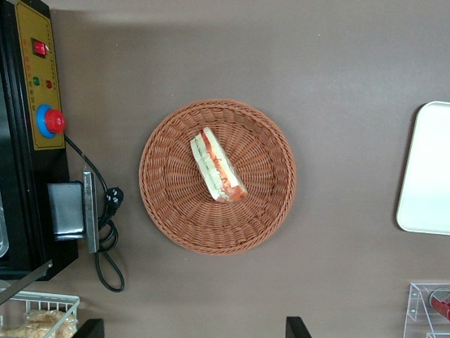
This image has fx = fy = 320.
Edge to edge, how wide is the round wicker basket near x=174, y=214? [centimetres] 29.0
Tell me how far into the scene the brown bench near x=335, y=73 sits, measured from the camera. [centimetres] 59.8
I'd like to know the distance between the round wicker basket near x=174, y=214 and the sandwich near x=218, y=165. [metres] 0.159
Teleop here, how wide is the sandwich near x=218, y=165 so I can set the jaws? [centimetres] 5.2
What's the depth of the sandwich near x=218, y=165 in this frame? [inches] 20.9
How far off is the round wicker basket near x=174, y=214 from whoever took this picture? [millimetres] 624
